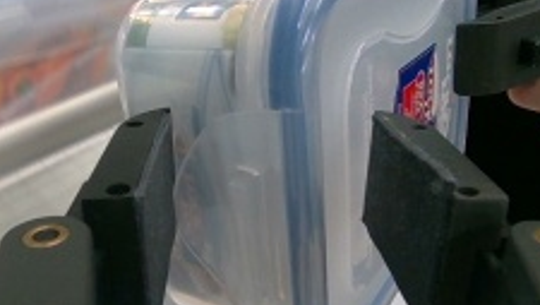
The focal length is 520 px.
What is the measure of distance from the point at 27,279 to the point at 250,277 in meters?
0.067

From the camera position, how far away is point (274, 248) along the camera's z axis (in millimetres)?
112

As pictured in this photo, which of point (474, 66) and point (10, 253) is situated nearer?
point (10, 253)

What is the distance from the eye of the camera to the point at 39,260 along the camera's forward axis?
6.8 centimetres

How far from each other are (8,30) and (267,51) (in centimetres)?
11.4

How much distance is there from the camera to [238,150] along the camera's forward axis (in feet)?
0.359

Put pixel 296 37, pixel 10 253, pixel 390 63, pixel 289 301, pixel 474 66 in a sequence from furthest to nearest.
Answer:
pixel 474 66 → pixel 390 63 → pixel 289 301 → pixel 296 37 → pixel 10 253

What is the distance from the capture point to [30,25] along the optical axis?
17.6 cm

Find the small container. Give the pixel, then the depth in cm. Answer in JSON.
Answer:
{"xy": [306, 118], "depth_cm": 10.1}

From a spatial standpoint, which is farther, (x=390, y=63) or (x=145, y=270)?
(x=390, y=63)

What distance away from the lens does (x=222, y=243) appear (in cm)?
12.7

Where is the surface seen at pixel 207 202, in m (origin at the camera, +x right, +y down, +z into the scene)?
(-0.015, 0.012, 0.126)

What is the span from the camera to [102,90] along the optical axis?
0.240m

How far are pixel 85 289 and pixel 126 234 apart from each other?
0.017m

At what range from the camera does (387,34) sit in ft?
0.450

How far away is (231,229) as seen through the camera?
4.80 inches

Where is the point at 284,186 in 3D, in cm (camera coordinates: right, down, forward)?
(0.3, 0.7, 10.5)

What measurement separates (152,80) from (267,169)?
0.140 ft
